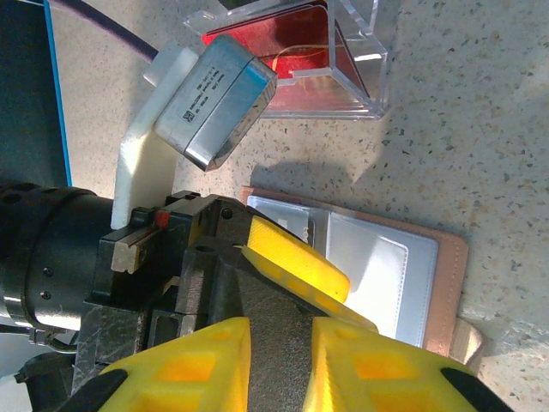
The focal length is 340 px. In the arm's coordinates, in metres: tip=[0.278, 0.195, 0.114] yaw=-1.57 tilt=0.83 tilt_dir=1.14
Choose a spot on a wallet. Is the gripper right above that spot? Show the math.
Wallet: pixel (386, 262)
Spot straight below the gripper: (292, 328)
Offset right in the picture ≈ -0.018 m, ignoring height (the point only appears right of the landing spot because of the viewpoint)
Offset up in the picture ≈ -0.005 m, ignoring height (the point only appears above the landing spot because of the viewpoint)
Picture right, in the arm's axes = (cos(yaw), sin(yaw)) = (cos(-1.57), sin(-1.57)) = (0.001, -1.000)
Picture up, in the arm's axes = (-sin(yaw), cos(yaw)) = (1.000, 0.001)
Move = offset right · picture right + offset up · picture up = -0.018 · (0.001, -1.000) + (-0.005) · (1.000, 0.001) = (-0.005, 0.018) m
New position = tip + move = (0.278, 0.195) + (-0.005, 0.018) = (0.273, 0.213) m
Distance to move = √((-0.005)² + 0.018²) = 0.019 m
Lined up (within 0.02 m)? 0.019 < 0.02, so yes
